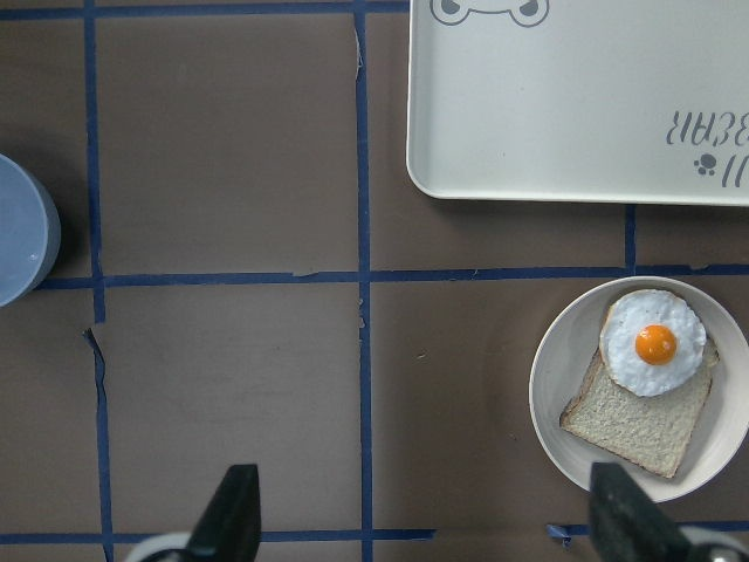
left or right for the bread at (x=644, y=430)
Right

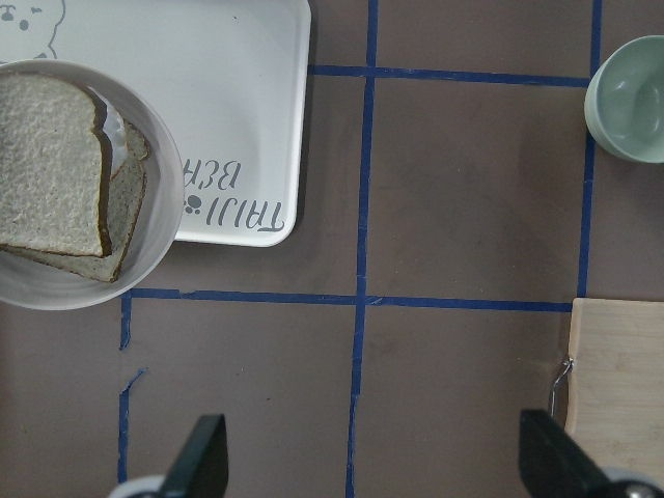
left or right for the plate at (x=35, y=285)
Left

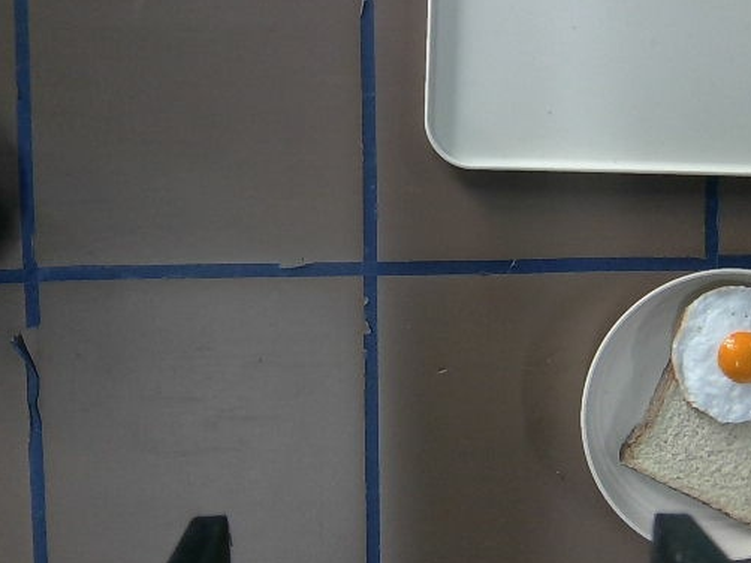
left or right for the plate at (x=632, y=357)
Right

